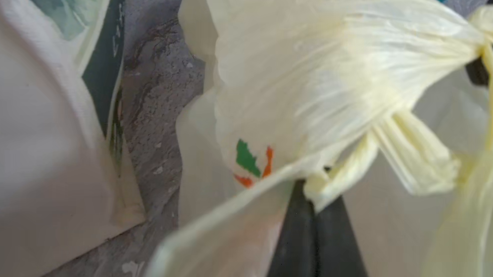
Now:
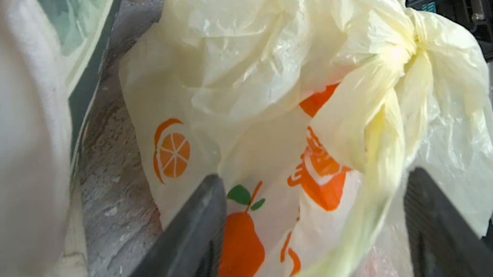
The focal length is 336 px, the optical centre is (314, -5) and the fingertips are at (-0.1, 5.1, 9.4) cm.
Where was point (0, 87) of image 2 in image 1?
[22, 70]
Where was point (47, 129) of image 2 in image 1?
[65, 98]
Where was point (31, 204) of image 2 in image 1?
[78, 162]
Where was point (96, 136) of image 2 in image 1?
[136, 113]
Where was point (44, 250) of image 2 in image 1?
[103, 200]
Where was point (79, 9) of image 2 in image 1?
[75, 3]
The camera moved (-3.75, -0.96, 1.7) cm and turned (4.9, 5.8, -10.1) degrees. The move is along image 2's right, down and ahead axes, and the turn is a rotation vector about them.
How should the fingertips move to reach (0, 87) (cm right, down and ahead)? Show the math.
Same point in image 1: (22, 70)
Lens distortion: small
With the camera's turn undone = (22, 70) rotated by (-4.9, -5.8, 10.1) degrees = (-63, 48)
Disparity in x = -63 − 0 = -63 px
Pixels from centre = -63 − 314 = -377 px
Depth = (focal length × move right − pixels from centre × move ahead) / disparity = (336 × (-3.75) − (-377) × 1.7) / (-63) = (-1260 − (-640.9)) / (-63) = -619.1 / (-63) = 9.8 cm
Right of the camera ≈ -9.2 cm
Down from the camera ≈ 2.5 cm
Offset = (right, down, depth) − fingertips = (-9.2, 2.5, 9.8) − (-0.1, 5.1, 9.4) = (-9.1, -2.6, 0.4) cm
If I closed now, would that point be between the fingertips? no
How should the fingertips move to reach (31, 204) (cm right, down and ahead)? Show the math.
Same point in image 1: (78, 162)
Lens distortion: small, but non-square pixels can throw off triangulation
Depth by eye ≈ 14.1 cm
Right of the camera ≈ -11.9 cm
Down from the camera ≈ 8.2 cm
Offset = (right, down, depth) − fingertips = (-11.9, 8.2, 14.1) − (-0.1, 5.1, 9.4) = (-11.8, 3.1, 4.7) cm
If I closed now, would that point be between the fingertips? no
